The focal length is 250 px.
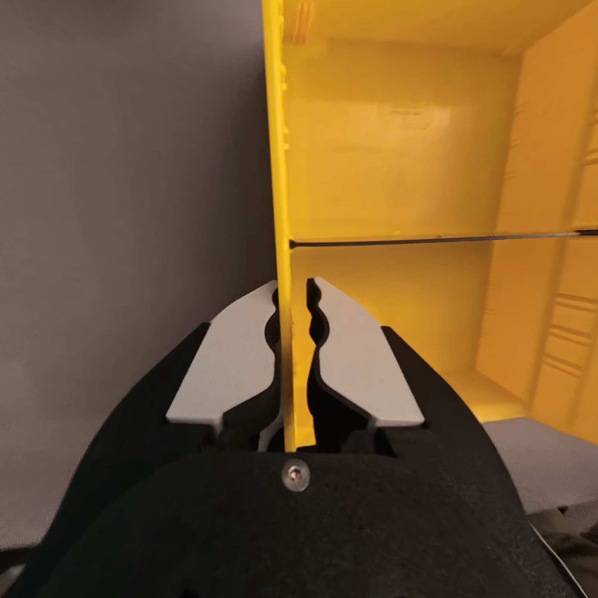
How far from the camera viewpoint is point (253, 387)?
70mm

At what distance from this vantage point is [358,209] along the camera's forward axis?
19.8cm

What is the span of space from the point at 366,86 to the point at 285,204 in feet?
0.48

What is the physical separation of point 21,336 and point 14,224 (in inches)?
3.23

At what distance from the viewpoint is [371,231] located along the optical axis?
0.20 meters

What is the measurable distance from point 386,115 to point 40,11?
221 millimetres

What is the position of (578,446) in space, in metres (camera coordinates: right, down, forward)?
(0.333, 0.176, 0.299)

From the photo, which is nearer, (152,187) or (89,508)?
(89,508)

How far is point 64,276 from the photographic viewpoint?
0.18 meters

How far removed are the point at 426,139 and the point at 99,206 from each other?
0.24 m

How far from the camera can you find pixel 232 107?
17.1 cm

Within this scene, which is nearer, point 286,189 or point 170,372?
point 170,372

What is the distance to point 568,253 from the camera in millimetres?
172

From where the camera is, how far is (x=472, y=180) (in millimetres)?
206

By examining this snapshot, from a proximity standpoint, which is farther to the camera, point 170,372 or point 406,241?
point 406,241

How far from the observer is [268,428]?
23.1 centimetres

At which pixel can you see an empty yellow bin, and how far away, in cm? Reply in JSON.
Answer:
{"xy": [388, 162], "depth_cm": 19.3}

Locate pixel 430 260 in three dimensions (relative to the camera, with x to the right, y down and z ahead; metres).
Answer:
(0.113, -0.033, 0.217)
